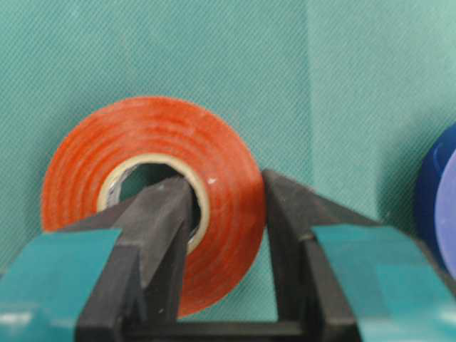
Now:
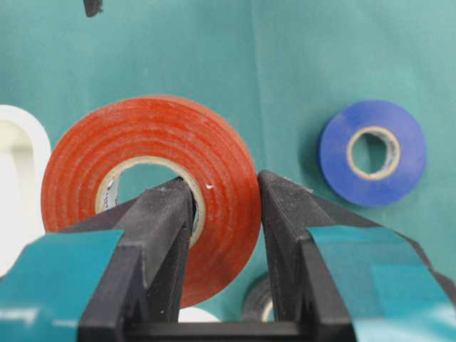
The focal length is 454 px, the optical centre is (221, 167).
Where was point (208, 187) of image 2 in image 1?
moved
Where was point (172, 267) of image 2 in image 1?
on the gripper
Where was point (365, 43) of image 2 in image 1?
out of view
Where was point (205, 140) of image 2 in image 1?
moved
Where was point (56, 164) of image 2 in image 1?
moved
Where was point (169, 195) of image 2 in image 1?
on the gripper
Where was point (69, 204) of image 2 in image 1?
moved
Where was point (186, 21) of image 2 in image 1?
out of view
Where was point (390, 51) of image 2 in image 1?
out of view
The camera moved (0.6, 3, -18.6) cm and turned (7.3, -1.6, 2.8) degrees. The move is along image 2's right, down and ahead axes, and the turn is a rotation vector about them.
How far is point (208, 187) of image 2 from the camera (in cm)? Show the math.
In image 1: it moved, so can't triangulate
Depth by eye ~ 14.3 cm
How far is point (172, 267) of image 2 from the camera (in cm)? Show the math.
In image 1: it moves with the camera, so can't triangulate
Depth by eye ~ 12.2 cm
